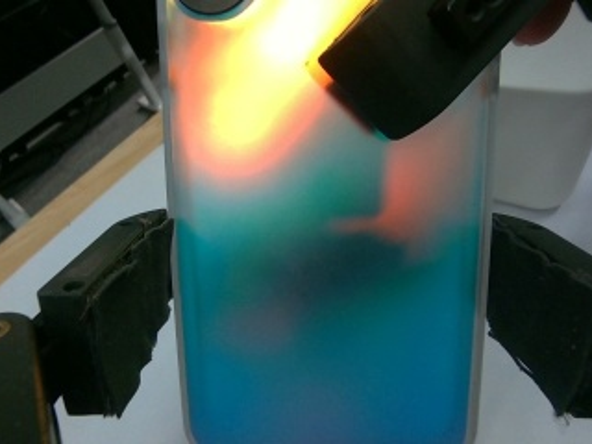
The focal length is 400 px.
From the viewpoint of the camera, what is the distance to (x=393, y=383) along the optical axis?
0.086 metres

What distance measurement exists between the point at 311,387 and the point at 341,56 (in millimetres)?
69

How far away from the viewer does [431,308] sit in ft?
0.277

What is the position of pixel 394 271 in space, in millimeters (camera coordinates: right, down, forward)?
(21, 10, 84)

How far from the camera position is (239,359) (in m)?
0.088

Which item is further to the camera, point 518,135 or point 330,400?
point 518,135

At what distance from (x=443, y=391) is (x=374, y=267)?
3.1 centimetres

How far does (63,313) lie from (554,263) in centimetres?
8.1

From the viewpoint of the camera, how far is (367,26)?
2.82 inches

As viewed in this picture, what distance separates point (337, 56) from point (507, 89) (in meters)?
0.169

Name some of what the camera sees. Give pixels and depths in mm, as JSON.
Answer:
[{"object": "frosted case", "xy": [330, 278], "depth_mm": 85}]

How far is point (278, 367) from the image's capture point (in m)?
0.088

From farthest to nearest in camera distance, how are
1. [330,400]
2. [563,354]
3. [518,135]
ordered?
[518,135] > [330,400] > [563,354]

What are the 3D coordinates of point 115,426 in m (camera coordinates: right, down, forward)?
(-0.111, 0.125, 0.242)

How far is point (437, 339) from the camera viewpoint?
8.5 cm

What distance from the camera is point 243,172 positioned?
8.4cm

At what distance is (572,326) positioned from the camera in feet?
0.216

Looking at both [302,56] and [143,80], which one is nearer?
[302,56]
